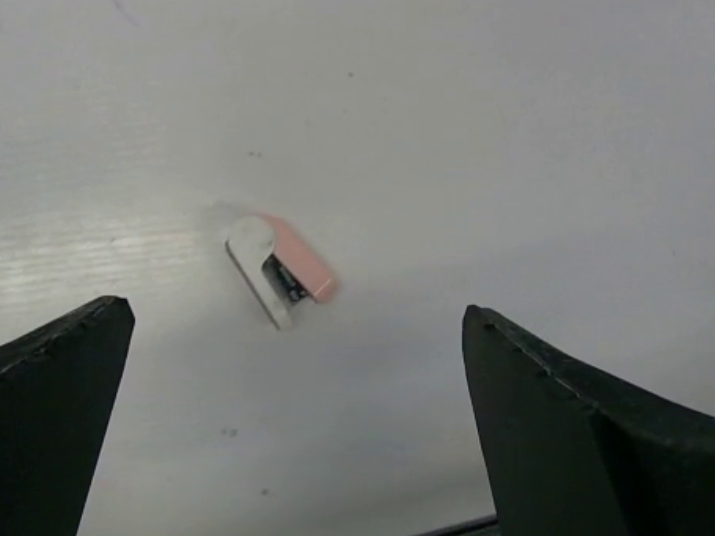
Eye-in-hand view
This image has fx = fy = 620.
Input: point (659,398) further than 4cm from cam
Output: Yes.
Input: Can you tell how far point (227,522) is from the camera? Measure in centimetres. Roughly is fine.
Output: Point (227,522) lies at roughly 35cm from the camera.
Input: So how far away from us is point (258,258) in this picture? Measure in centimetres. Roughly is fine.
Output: The estimated depth of point (258,258) from the camera is 33cm.
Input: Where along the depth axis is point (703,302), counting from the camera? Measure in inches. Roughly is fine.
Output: From where the picture was taken, point (703,302) is about 17in away.
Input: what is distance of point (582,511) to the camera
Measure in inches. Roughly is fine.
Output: The depth of point (582,511) is 3in.
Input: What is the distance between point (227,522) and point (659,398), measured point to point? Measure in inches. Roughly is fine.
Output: The vector from point (227,522) to point (659,398) has a length of 12in.
